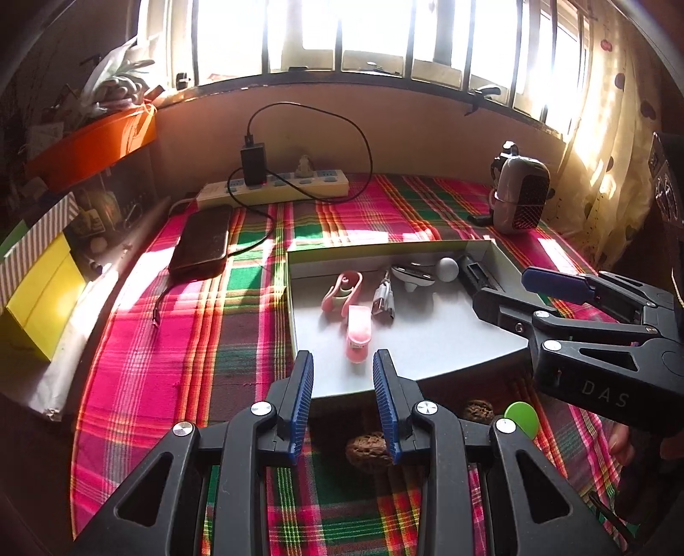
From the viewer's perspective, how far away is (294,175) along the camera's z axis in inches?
16.87

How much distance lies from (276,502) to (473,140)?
0.687 metres

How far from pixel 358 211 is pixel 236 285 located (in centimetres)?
21.1

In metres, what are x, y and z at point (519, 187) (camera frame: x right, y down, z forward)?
(0.264, -0.152, 0.305)

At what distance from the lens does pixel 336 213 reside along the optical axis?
1.219 feet

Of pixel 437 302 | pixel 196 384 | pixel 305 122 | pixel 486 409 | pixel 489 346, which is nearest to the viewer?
pixel 486 409

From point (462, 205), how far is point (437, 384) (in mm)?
390

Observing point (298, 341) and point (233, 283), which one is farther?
point (233, 283)

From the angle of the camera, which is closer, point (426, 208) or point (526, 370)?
point (526, 370)

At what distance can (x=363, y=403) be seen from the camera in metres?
0.162

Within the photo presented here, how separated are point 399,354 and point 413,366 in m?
0.015

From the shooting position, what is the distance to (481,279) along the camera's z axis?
250mm

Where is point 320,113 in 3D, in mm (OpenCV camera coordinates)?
(-40, -338, 423)

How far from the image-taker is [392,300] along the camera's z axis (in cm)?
23.7

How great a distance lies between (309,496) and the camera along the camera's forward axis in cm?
12.8

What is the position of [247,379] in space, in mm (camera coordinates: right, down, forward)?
(-73, 69, 187)

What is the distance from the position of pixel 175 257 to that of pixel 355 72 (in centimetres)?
44.7

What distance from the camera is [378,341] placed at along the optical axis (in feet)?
0.710

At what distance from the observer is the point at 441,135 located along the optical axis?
471mm

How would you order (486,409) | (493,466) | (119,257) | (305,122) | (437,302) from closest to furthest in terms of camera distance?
(493,466), (486,409), (437,302), (119,257), (305,122)

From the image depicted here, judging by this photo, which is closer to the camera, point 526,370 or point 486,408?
point 486,408

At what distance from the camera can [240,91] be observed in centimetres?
36.1

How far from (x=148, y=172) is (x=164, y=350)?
1.342 ft
